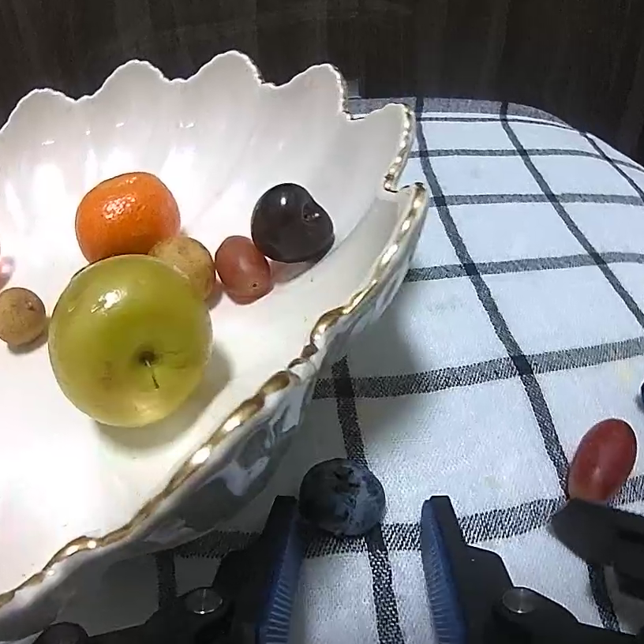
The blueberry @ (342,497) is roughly 0.022 m across.
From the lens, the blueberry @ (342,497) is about 0.117 m away.
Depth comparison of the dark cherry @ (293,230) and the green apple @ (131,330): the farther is the dark cherry.
